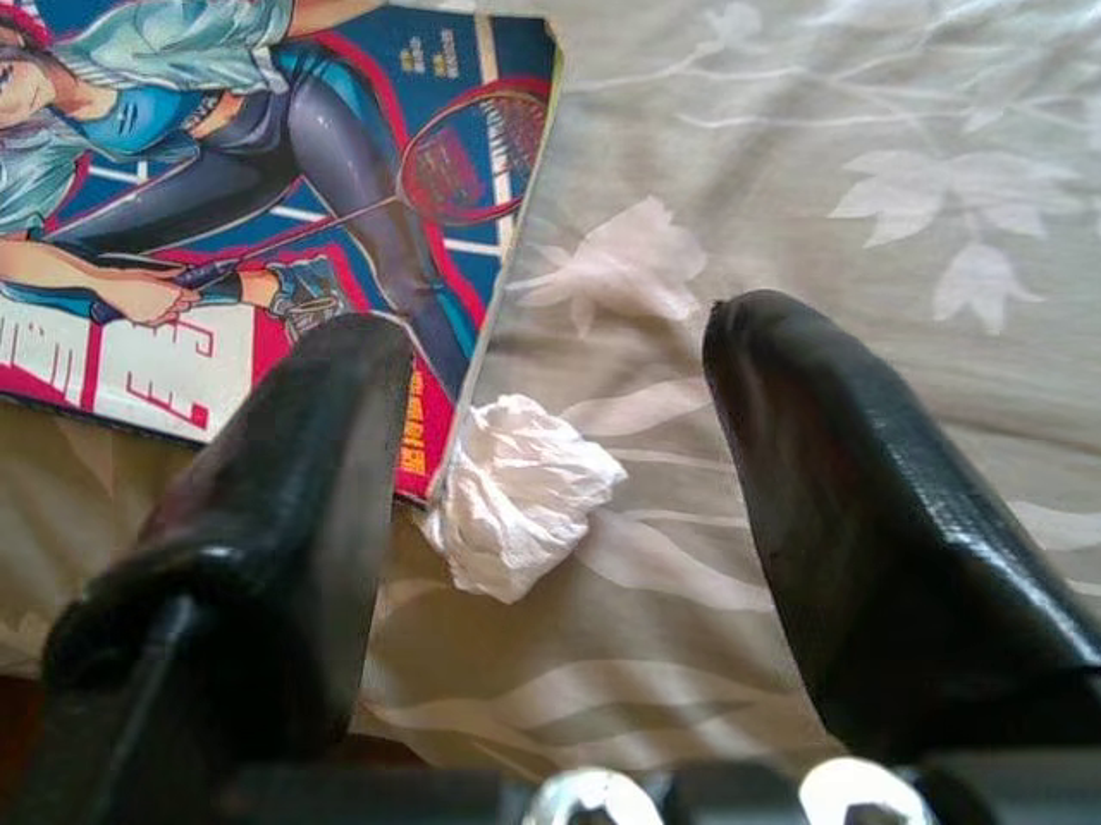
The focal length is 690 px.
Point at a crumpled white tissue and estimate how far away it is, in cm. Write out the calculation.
Location: (523, 495)
Opposite edges: (452, 578), (565, 420)
Apparent size = sqrt((565 - 452)^2 + (578 - 420)^2) = 194 px
Real size ≈ 5.1 cm
Depth = focal length * real size / apparent size = 690 * 5.1 / 194 = 18.1 cm
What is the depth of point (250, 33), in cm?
22.6
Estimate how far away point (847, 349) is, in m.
0.072
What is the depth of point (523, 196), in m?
0.209
